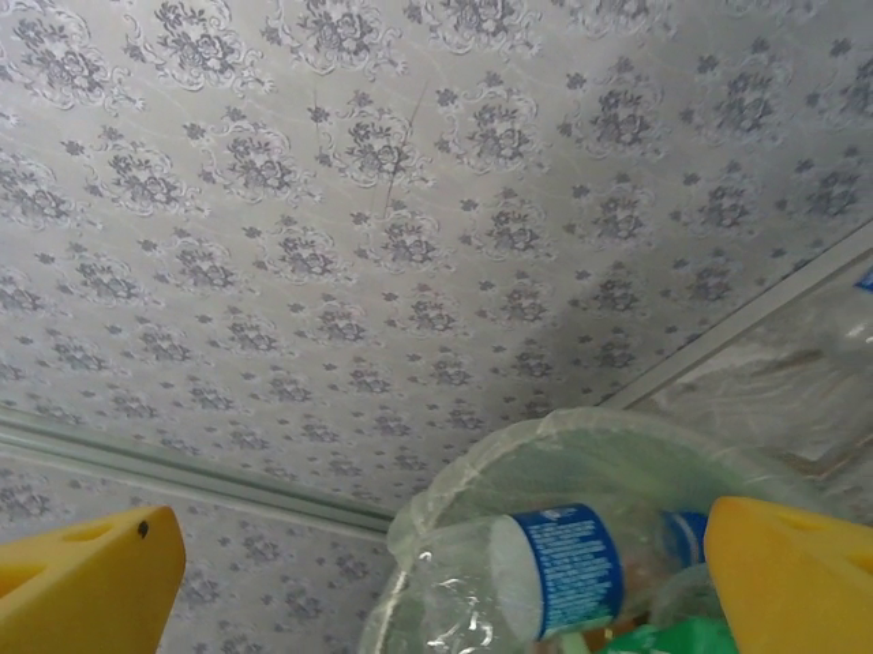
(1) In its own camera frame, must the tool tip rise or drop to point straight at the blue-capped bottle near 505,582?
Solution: down
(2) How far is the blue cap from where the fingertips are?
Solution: about 22.8 cm
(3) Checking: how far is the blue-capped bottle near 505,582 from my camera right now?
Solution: about 22.6 cm
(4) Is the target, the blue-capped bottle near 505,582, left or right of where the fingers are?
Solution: right
